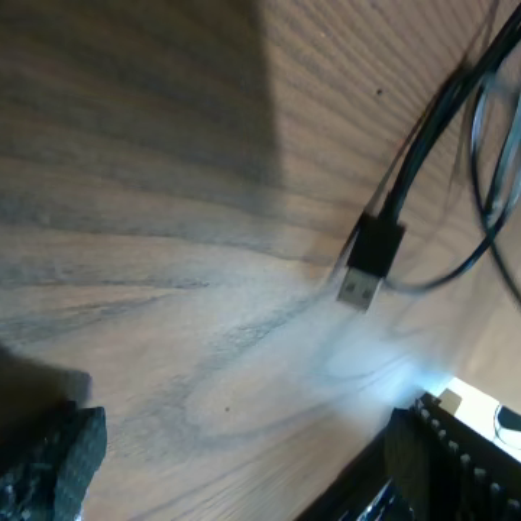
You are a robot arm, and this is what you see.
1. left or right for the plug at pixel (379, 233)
right
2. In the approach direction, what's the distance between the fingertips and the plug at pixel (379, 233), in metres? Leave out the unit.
0.090
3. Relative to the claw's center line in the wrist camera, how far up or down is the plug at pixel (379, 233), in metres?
up: 0.005
